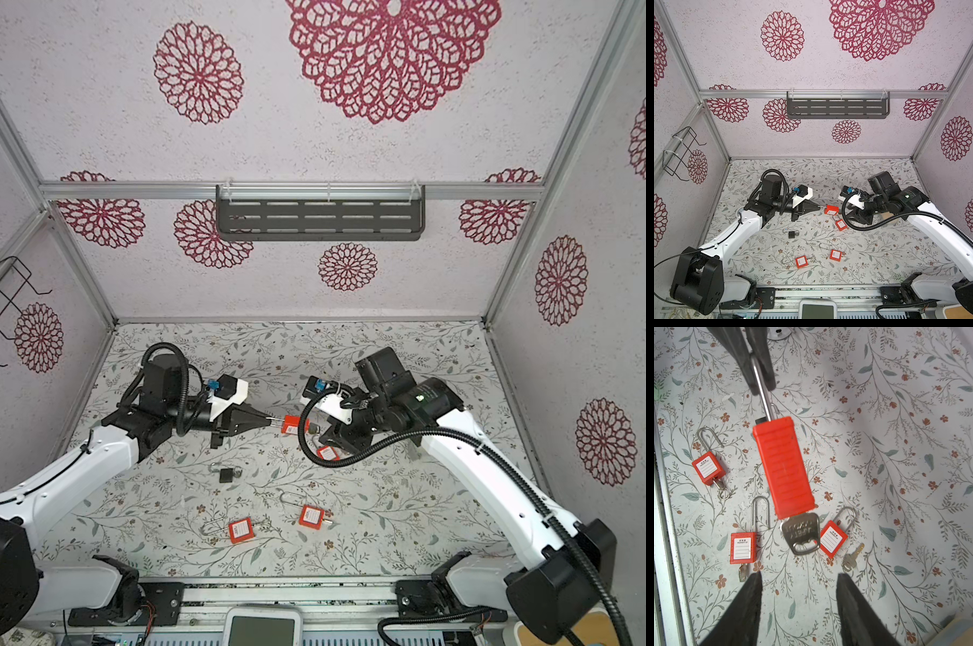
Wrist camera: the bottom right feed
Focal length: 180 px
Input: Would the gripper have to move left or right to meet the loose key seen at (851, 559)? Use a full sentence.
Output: In this image, the loose key seen at (851, 559) sits on the gripper's right.
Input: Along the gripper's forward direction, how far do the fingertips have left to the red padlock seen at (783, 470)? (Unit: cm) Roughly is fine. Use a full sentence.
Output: Ignoring sideways offset, the red padlock seen at (783, 470) is ahead of the fingertips along the approach axis by 2 centimetres.
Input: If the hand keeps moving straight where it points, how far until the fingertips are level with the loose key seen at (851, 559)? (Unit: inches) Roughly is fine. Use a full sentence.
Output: In the pointing direction, the distance still to close between the jaws and the loose key seen at (851, 559) is 6 inches.
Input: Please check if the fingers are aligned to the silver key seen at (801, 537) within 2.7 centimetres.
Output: yes
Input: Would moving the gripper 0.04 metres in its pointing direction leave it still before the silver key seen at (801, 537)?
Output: no
